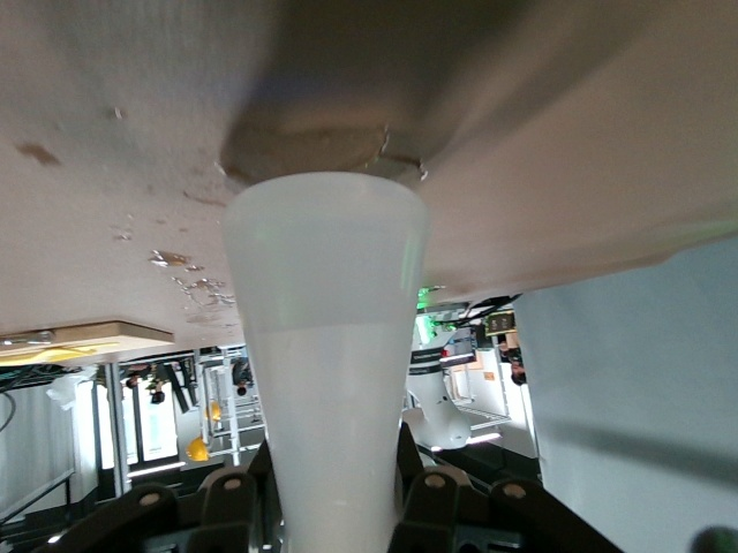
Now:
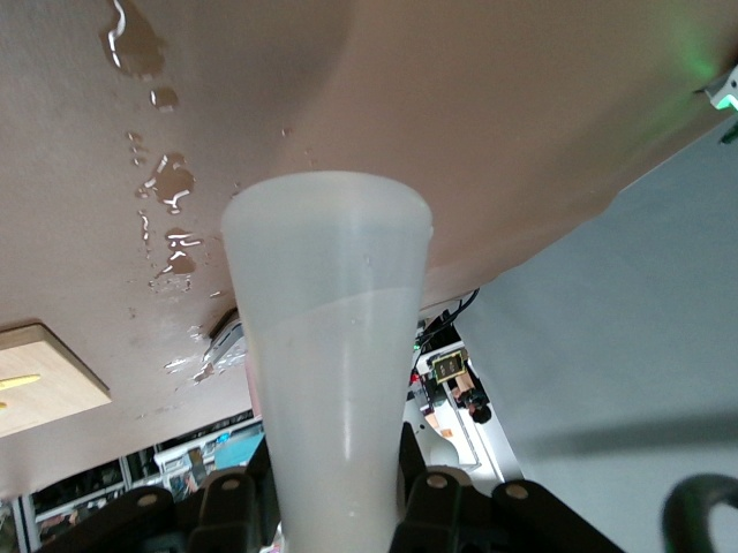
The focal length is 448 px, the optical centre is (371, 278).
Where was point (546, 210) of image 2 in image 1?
[586, 263]
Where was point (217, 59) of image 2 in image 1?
hidden
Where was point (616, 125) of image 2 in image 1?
[652, 233]
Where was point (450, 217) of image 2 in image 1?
[475, 272]
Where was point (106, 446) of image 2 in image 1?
[175, 348]
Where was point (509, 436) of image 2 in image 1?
[535, 410]
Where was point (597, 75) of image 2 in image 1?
[613, 224]
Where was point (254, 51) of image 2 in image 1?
hidden
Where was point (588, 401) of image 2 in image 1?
[619, 405]
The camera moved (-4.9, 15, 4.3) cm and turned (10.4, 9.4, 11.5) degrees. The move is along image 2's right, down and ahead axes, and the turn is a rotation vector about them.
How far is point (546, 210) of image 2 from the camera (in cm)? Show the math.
In image 1: (586, 263)
Lens distortion: small
Corrected for the turn = (586, 263) rotated by (-10.4, -9.4, -11.5) degrees = (503, 310)
Shift in y = 310 - 210 = 100 px
Pixels from centre = 310 - 278 = 32 px
Depth = (focal length * move down - pixels from centre * move ahead) / shift = (448 * 15 - 32 * 4.3) / 100 = (6720 - 137.6) / 100 = 6582.4 / 100 = 65.8 cm
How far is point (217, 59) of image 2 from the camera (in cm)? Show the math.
In image 1: hidden, so can't triangulate
Depth by eye ≈ 19.8 cm
